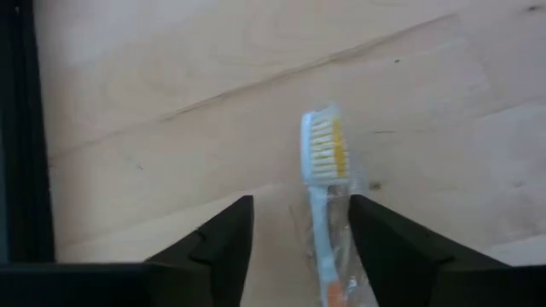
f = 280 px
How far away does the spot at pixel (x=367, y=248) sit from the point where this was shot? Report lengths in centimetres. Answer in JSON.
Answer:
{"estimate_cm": 9.0}
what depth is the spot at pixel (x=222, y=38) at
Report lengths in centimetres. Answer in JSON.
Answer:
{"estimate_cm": 11.7}
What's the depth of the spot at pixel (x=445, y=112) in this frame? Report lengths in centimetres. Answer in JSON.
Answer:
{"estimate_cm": 9.7}
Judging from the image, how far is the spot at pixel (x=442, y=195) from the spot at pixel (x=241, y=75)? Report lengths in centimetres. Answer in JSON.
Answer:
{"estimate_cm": 8.8}
